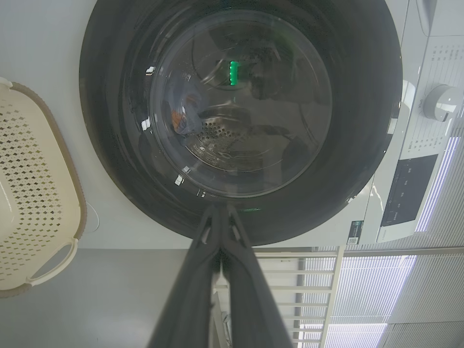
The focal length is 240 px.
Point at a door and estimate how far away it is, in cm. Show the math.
Location: (353, 120)
Edges: (87, 122), (388, 122)
Size in pixels = 388 - 87 = 301 px
Physical size ≈ 46.3 cm
Depth = focal length · physical size / size in pixels = 240 · 46.3 / 301 = 36.9 cm
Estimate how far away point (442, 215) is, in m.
0.657
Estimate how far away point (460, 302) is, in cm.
81.7
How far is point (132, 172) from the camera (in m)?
0.414
